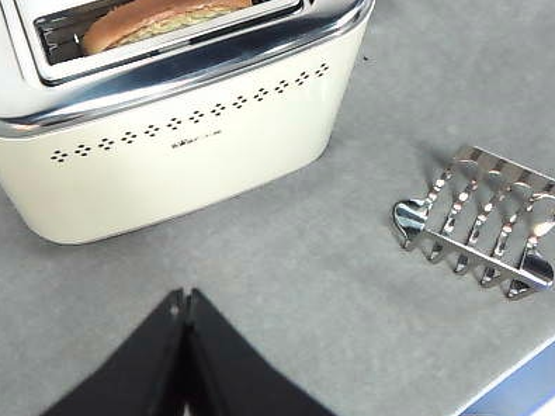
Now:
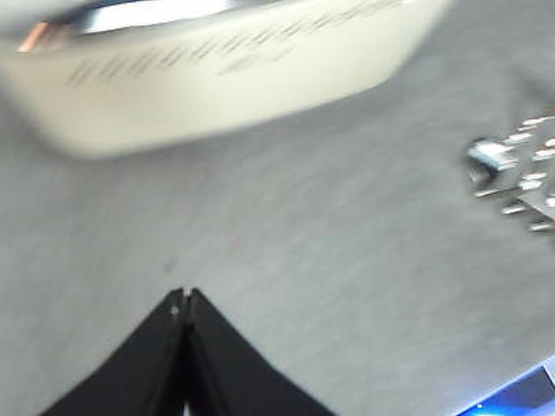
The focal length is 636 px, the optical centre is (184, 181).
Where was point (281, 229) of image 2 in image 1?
[244, 293]
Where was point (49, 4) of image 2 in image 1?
[39, 93]
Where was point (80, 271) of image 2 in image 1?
[71, 347]
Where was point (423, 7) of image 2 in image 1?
[319, 88]
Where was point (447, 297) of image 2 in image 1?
[395, 337]
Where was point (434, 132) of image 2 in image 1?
[363, 200]
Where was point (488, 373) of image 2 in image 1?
[441, 401]
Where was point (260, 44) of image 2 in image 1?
[197, 121]
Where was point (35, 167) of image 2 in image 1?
[28, 262]
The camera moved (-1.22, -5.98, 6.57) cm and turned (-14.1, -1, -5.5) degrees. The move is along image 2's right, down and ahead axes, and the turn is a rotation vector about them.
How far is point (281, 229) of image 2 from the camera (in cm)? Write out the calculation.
In image 1: (244, 293)
Lens distortion: small
With the camera's turn undone = (244, 293) rotated by (14.1, 1, 5.5) degrees = (251, 141)
Shift in y = 141 − 229 = -88 px
Pixels from centre = 141 − 181 = -40 px
Depth = (focal length × move down − pixels from centre × move ahead) ÷ shift = (636 × (-5.98) − (-40) × 6.57) ÷ (-88) = (-3803.28 − (-262.8)) ÷ (-88) = -3540.48 ÷ (-88) = 40.2 cm
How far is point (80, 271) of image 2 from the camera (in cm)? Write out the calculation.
In image 1: (71, 347)
Lens distortion: small
With the camera's turn undone = (71, 347) rotated by (14.1, 1, 5.5) degrees = (78, 176)
Shift in y = 176 − 271 = -95 px
Pixels from centre = 176 − 181 = -5 px
Depth = (focal length × move down − pixels from centre × move ahead) ÷ shift = (636 × (-5.98) − (-5) × 6.57) ÷ (-95) = (-3803.28 − (-32.85)) ÷ (-95) = -3770.43 ÷ (-95) = 39.7 cm
